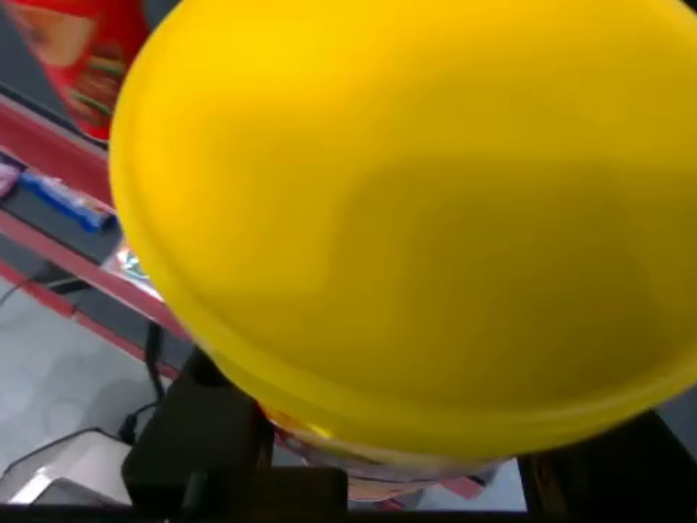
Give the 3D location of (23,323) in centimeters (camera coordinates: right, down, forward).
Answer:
(-78.5, 14.9, 113.9)

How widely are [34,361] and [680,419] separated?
4.127ft

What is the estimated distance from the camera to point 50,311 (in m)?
1.14

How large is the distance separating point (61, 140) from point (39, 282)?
0.91 m

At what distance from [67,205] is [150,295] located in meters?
0.20

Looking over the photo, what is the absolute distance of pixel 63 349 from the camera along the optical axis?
3.666 feet

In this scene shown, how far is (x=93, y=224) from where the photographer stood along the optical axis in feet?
2.37

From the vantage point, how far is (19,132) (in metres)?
0.33

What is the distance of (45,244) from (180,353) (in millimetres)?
423

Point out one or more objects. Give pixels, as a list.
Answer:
- held can (449, 218)

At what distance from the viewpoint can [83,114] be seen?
0.885 feet

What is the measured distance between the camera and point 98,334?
3.559 ft

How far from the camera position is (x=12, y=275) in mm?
1090

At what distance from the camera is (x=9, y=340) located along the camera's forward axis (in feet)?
3.69

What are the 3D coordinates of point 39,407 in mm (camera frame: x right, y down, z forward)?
(-705, 333, 1076)
